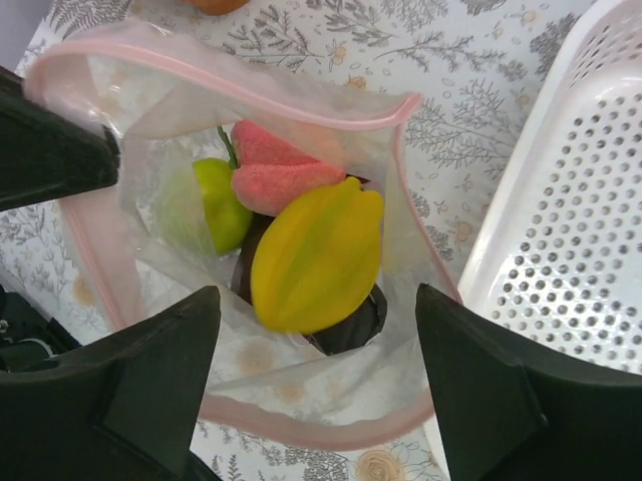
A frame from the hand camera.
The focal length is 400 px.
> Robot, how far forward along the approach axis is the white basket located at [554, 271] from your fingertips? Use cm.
approx. 10.1 centimetres
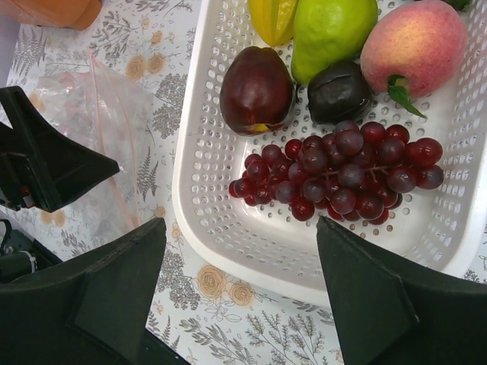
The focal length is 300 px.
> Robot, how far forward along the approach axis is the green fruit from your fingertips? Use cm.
approx. 17.4 centimetres
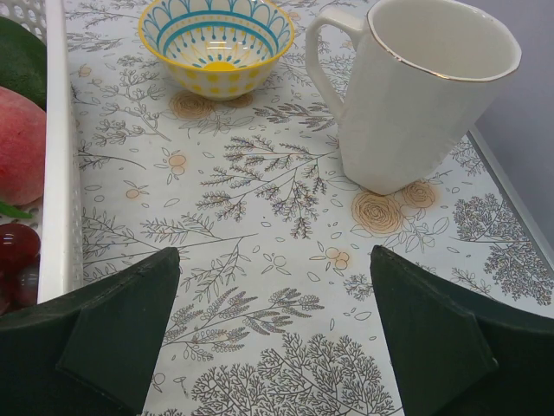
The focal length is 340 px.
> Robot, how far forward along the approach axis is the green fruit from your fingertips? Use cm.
approx. 15.1 centimetres
